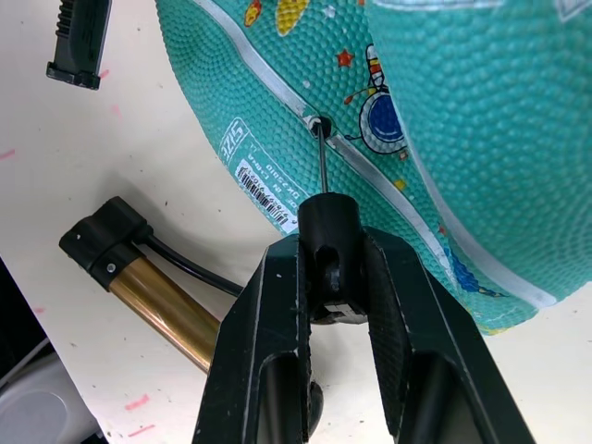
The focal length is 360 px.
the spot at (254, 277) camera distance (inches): 3.2
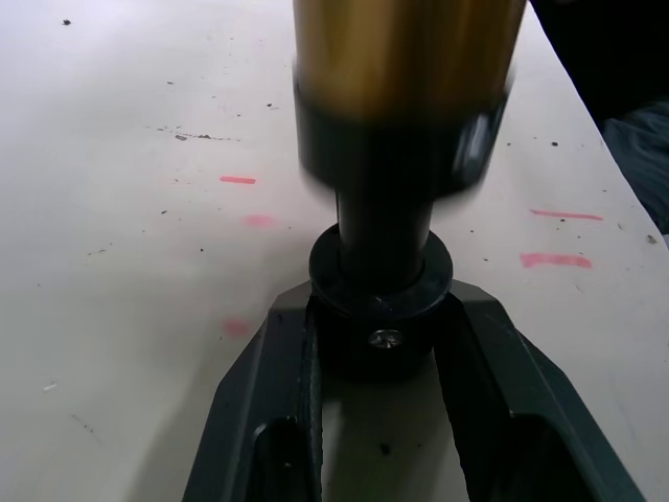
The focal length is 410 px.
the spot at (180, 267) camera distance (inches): 4.1
